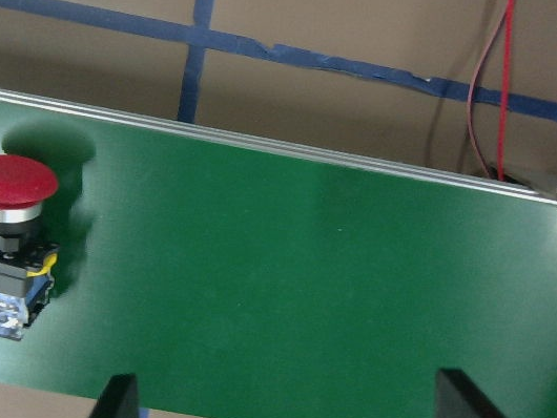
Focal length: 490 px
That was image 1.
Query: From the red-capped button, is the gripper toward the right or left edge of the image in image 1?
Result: right
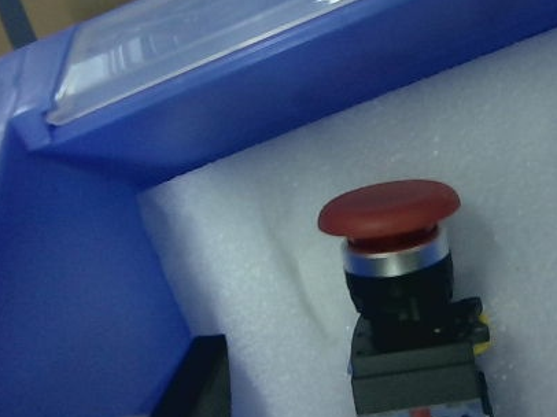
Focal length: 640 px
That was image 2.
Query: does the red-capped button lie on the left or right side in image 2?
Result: right
